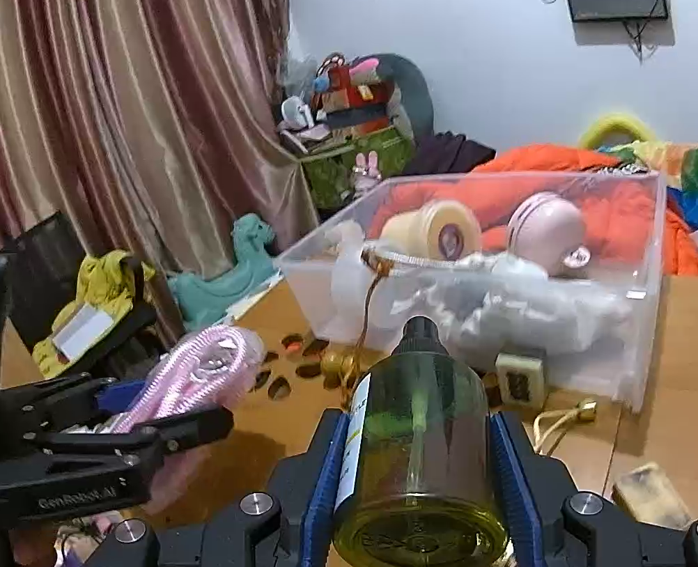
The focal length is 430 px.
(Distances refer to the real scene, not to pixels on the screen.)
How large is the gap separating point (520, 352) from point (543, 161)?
13.41 inches

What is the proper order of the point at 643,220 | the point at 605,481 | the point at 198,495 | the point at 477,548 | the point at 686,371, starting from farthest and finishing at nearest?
the point at 643,220 > the point at 198,495 > the point at 686,371 > the point at 605,481 > the point at 477,548

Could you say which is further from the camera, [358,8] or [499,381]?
[358,8]

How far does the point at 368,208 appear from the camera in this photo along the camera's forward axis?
395 millimetres

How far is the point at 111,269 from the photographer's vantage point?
1.389 metres

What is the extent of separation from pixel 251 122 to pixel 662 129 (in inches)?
72.75

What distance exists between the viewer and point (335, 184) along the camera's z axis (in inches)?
78.87

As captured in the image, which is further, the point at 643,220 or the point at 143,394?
the point at 643,220

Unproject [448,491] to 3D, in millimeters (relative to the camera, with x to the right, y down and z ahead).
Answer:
(19, 42, 79)

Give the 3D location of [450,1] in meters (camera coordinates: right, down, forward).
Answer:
(0.400, -1.292, 1.615)

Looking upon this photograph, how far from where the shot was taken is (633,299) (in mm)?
154

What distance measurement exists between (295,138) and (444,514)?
7.031ft

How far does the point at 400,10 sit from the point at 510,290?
2.077 metres

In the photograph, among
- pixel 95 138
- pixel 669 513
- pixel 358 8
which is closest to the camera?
pixel 669 513

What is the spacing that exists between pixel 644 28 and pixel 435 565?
1857 mm

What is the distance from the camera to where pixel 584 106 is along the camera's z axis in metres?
1.495

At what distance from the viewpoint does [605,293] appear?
16.3 centimetres

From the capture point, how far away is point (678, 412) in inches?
6.78

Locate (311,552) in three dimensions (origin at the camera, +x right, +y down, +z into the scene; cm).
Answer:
(-0.9, 4.8, 6.8)

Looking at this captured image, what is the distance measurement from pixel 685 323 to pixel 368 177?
117.5cm

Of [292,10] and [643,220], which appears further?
[292,10]

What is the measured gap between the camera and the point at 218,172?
6.572 ft

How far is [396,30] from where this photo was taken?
6.086 feet
